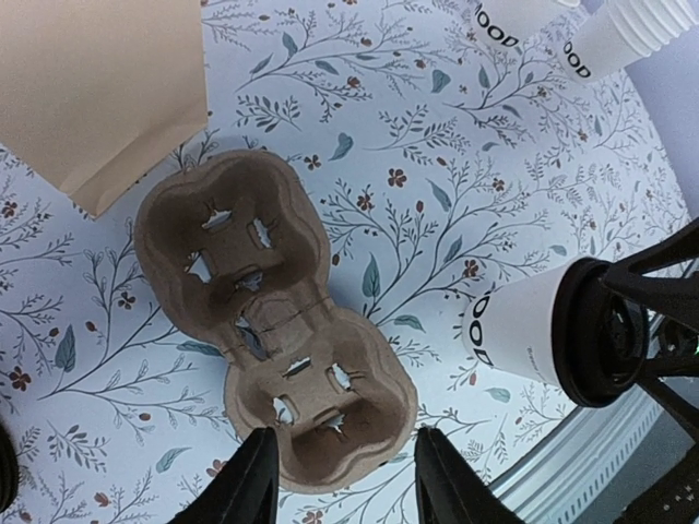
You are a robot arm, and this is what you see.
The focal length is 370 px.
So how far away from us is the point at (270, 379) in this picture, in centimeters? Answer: 24
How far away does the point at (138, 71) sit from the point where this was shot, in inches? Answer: 6
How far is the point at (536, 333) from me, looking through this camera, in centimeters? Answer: 19
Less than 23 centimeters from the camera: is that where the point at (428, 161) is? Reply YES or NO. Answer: NO
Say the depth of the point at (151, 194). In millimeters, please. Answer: 193
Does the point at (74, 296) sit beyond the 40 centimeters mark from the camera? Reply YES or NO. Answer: NO
